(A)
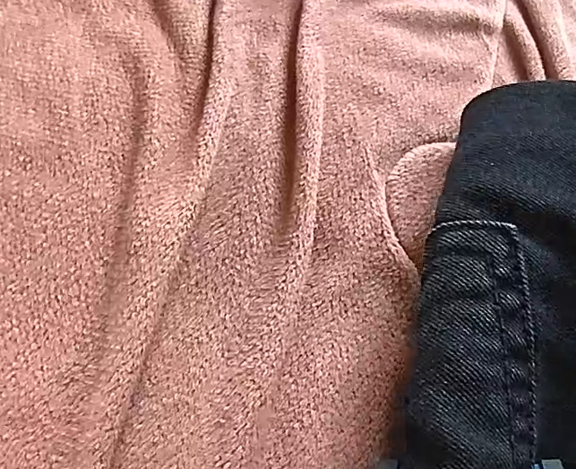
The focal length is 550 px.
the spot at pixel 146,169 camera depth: 13.4 cm
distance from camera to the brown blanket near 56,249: 12.4 cm
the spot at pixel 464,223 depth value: 12.8 cm
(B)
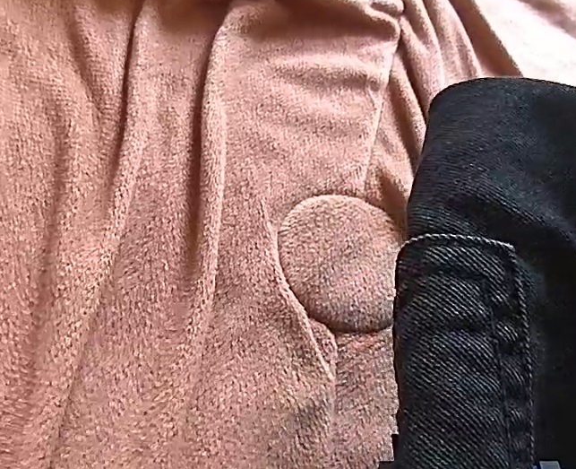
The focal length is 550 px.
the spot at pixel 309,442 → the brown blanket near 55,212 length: 9.3 cm
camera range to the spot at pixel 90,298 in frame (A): 12.2 cm
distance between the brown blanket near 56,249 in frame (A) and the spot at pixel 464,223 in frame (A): 9.9 cm
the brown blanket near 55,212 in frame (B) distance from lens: 14.2 cm
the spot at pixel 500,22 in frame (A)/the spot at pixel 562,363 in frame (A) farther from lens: The spot at pixel 500,22 in frame (A)
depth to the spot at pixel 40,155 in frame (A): 13.3 cm
